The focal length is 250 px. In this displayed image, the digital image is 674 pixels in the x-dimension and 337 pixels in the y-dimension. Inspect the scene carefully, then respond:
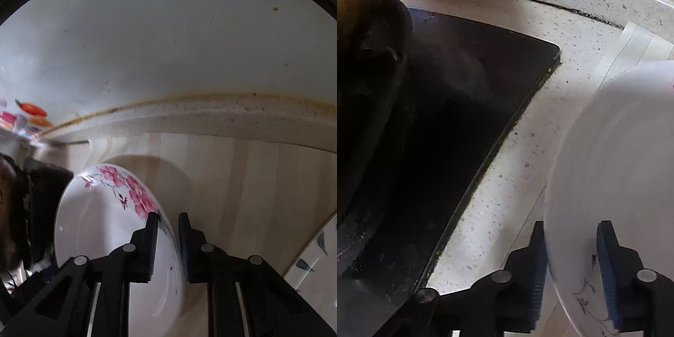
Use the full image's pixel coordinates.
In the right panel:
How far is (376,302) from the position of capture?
15.5 centimetres

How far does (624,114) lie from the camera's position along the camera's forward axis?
5.91 inches

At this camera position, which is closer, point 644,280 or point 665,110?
point 644,280

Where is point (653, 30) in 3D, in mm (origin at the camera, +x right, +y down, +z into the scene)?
(132, -133, 183)

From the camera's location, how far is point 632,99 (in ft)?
0.488

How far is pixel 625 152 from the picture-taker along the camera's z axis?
154 millimetres

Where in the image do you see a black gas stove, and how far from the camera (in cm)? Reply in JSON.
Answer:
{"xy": [454, 130], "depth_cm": 18.6}

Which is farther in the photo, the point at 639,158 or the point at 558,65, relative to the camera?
the point at 558,65

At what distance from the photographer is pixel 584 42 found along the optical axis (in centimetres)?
19.8

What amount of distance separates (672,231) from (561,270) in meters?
0.092

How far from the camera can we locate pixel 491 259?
15.4 cm

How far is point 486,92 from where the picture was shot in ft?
0.634

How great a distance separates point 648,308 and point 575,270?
53 millimetres

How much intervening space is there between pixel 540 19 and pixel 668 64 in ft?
0.431

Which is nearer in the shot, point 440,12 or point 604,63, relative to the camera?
point 604,63

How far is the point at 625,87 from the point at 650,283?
0.126 metres

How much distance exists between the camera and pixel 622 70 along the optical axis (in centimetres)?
18.2

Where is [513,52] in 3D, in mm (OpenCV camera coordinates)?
(3, -99, 203)
